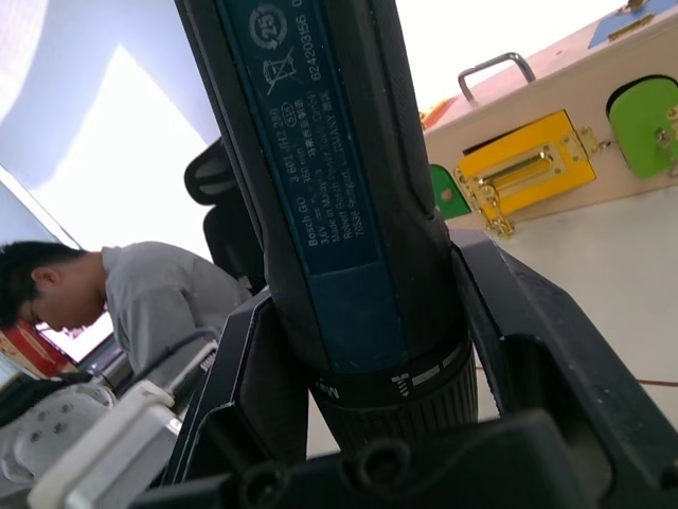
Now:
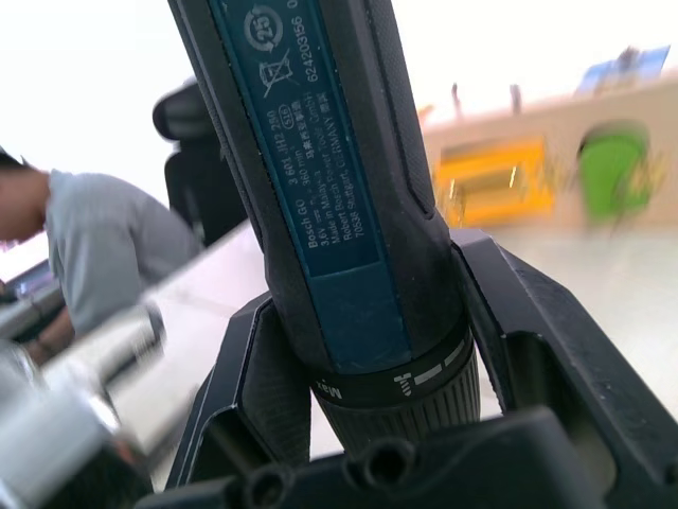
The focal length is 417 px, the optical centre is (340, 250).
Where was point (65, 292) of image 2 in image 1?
[131, 360]
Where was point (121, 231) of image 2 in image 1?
[175, 294]
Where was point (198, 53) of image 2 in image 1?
on the gripper
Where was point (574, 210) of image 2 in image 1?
[618, 180]
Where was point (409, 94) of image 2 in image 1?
on the gripper
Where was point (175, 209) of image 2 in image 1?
[220, 265]
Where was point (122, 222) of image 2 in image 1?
[174, 285]
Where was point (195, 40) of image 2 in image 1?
on the gripper
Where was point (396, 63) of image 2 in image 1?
on the gripper
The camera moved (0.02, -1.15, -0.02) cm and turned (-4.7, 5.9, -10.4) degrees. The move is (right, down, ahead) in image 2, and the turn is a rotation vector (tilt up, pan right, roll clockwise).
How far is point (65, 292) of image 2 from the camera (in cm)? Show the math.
Match in image 1: (131, 360)
Lens distortion: small
With the camera's turn undone = (131, 360) rotated by (4.7, -5.9, 10.4) degrees = (63, 285)
Shift in y = 285 − 292 = -7 px, too small to triangulate
Depth ≈ 83.4 cm
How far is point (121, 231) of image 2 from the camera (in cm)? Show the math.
Match in image 1: (175, 294)
Lens distortion: small
With the camera's turn undone = (175, 294) rotated by (4.7, -5.9, 10.4) degrees = (121, 225)
Shift in y = 225 − 231 = -6 px, too small to triangulate
Depth ≈ 83.9 cm
